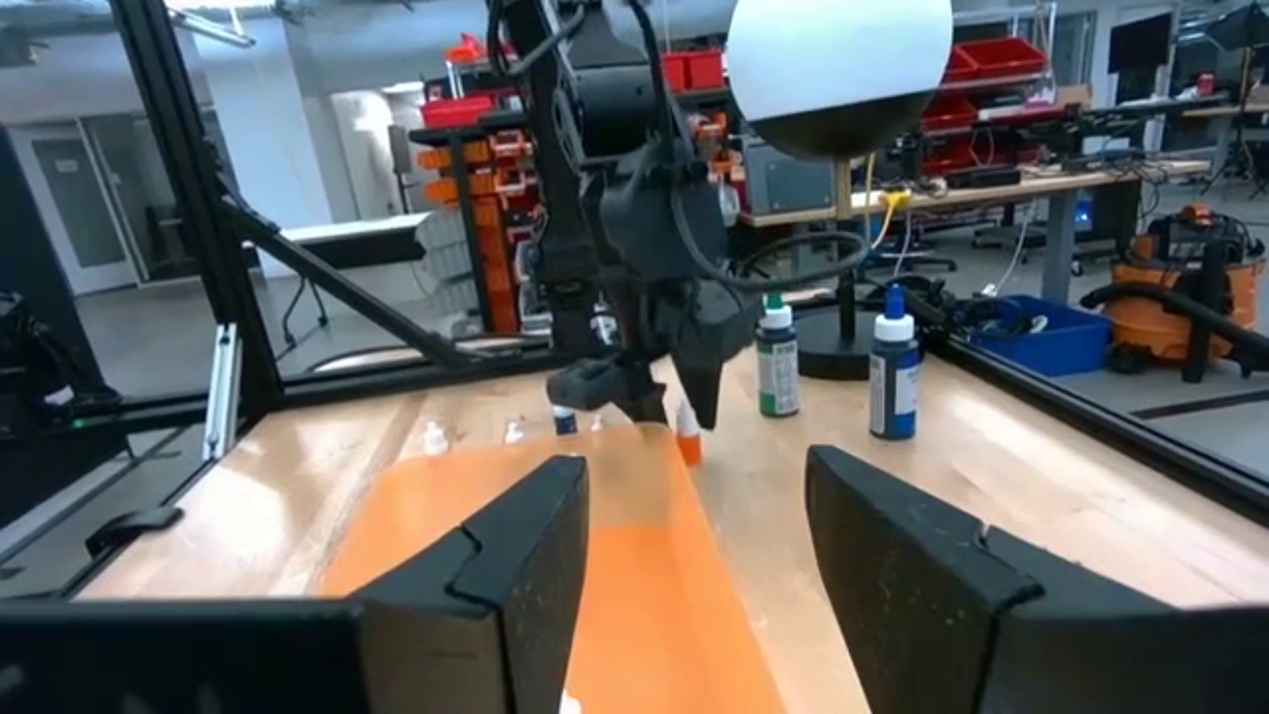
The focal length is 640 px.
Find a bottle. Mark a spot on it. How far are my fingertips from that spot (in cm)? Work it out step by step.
Where the fingertips would meet: at (700, 466), depth ≈ 10.9 cm
Bottle: at (897, 357), depth ≈ 47.8 cm
Forward = object depth - fingertip depth = 47.8 - 10.9 = 36.9 cm
Right of the fingertips ≈ 18.4 cm
Down from the fingertips ≈ -1.8 cm
Straight-line distance = √(forward² + right² + down²) = √(36.9² + 18.4² + (-1.8)²) = 41.3 cm
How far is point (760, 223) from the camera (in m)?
2.337
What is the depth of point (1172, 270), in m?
2.281
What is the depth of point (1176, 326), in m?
2.302
